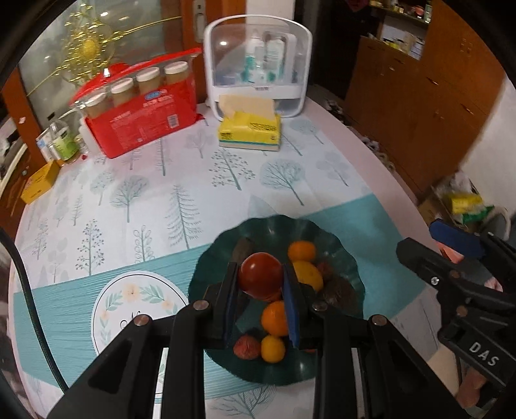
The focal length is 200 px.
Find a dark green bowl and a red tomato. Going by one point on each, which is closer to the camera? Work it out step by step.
Dark green bowl: pixel (350, 267), depth ≈ 26.2 cm
Red tomato: pixel (260, 278), depth ≈ 10.4 cm
Compare the depths: 10.4 < 26.2
Closer to the camera: red tomato
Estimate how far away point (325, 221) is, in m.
0.331
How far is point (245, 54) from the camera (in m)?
0.398
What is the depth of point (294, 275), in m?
0.102
